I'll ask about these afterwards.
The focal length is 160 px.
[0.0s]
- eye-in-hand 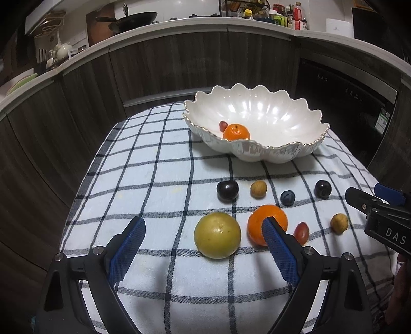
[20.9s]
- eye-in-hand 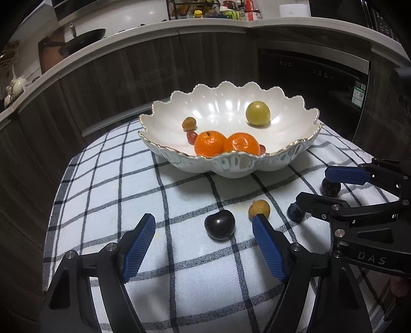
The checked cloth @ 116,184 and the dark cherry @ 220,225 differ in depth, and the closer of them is the dark cherry.
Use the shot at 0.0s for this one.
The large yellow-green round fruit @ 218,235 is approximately 4.5 centimetres in width.
